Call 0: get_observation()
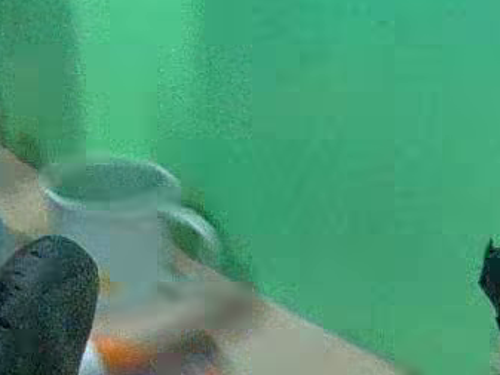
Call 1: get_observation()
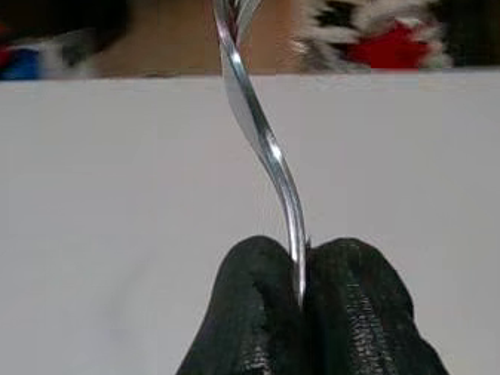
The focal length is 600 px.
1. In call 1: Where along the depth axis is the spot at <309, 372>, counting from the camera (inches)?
Depth: 2.7 inches.
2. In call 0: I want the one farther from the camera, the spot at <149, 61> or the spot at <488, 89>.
The spot at <149, 61> is more distant.
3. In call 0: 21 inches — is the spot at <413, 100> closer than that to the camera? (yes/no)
yes
